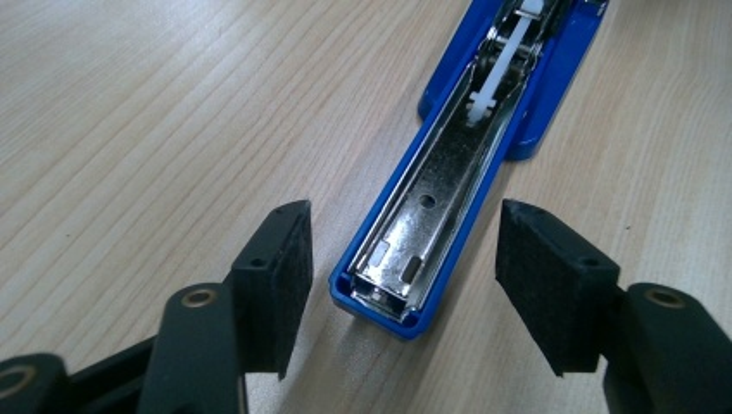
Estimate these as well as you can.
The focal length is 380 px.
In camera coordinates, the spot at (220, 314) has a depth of 61 mm.
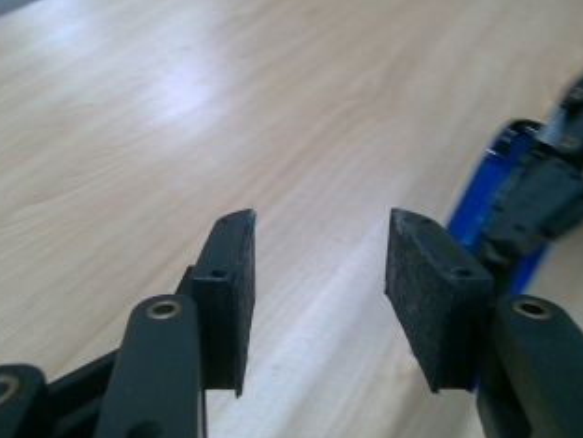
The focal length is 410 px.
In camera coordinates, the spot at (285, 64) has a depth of 338 mm.
